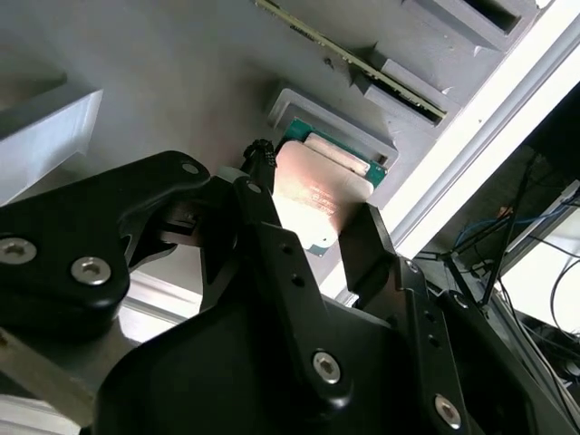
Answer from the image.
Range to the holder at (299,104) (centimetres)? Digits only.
14.4
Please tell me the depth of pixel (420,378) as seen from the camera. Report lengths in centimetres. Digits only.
7.4
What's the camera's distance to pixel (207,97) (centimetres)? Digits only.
15.5
